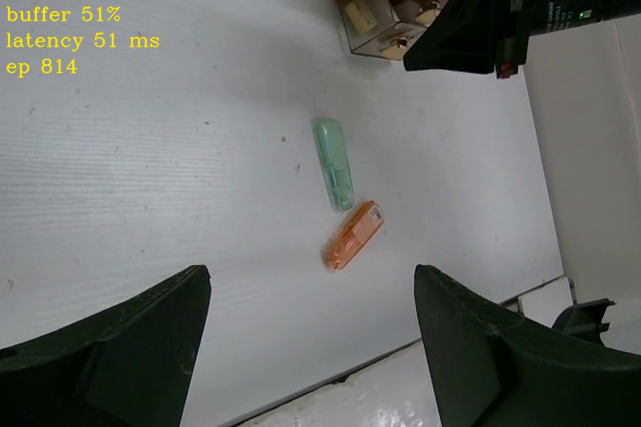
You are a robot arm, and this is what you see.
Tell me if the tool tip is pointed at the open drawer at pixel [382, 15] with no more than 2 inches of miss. No
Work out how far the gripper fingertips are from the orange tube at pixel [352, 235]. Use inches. Roughly 9.4 inches
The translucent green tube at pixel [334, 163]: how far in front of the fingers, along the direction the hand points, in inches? Roughly 8.1 inches
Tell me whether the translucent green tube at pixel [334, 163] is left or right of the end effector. Right
